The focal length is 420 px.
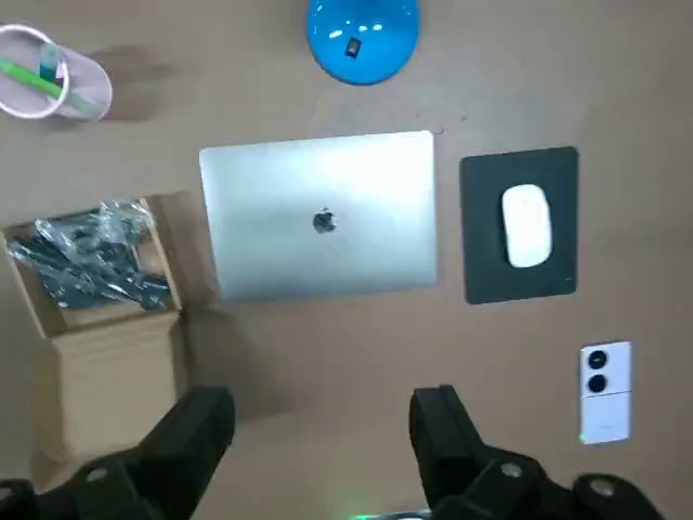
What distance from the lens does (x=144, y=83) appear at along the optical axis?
1.733 ft

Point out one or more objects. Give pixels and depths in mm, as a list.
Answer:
- laptop (321, 217): 568 mm

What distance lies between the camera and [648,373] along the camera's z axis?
63.8 centimetres

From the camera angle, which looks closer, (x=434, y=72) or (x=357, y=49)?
(x=357, y=49)

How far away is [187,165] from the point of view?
1.810ft

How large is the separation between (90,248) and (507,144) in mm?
557

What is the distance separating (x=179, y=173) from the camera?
1.817 feet

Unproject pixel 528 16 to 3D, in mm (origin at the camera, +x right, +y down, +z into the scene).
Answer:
(227, -313, 525)

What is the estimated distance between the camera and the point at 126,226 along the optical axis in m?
0.51

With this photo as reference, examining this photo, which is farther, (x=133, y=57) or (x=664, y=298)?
(x=664, y=298)

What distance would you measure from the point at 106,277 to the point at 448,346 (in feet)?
1.59

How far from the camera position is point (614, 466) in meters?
0.67

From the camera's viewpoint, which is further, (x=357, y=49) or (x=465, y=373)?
(x=465, y=373)

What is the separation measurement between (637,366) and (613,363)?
0.132 ft

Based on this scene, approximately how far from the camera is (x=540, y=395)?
641mm

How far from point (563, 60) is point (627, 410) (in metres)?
0.53

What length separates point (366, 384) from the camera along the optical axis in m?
0.63

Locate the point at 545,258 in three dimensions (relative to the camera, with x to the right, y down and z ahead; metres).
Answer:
(0.270, -0.008, 0.576)
